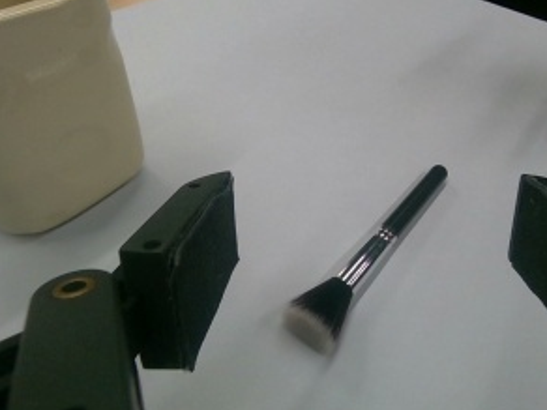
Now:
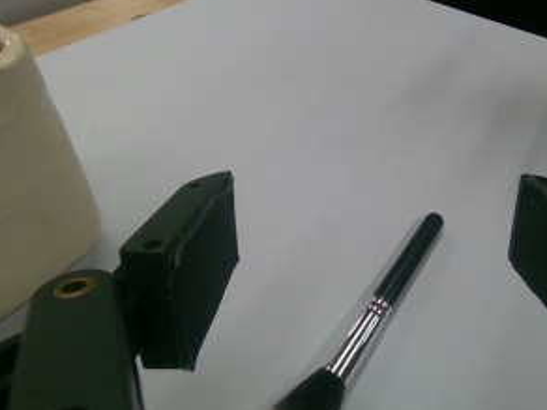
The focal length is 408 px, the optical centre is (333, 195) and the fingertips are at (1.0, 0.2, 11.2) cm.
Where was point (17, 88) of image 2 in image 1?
[93, 17]
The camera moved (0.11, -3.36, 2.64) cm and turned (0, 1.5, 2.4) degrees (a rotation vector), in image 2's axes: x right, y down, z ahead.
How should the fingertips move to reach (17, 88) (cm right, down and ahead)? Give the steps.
Match in image 1: (93, 17)
Lens distortion: small
With the camera's turn undone = (93, 17) rotated by (0, -1.5, -2.4) degrees = (71, 25)
Parallax in y = 25 − 88 = -63 px
Pixels from centre = 25 − 195 = -170 px
Depth = (focal length × move down − pixels from centre × move ahead) / parallax = (408 × (-3.36) − (-170) × 2.64) / (-63) = (-1370.88 − (-448.8)) / (-63) = -922.08 / (-63) = 14.6 cm
Right of the camera = (x − centre x) × depth / focal length = (17 − 333) × 14.6 / 408 = -11.3 cm
Down from the camera = (y − centre y) × depth / focal length = (88 − 195) × 14.6 / 408 = -3.8 cm
Offset = (right, down, depth) − fingertips = (-11.3, -3.8, 14.6) − (1.0, 0.2, 11.2) = (-12.3, -4.0, 3.4) cm
Between the fingers? no
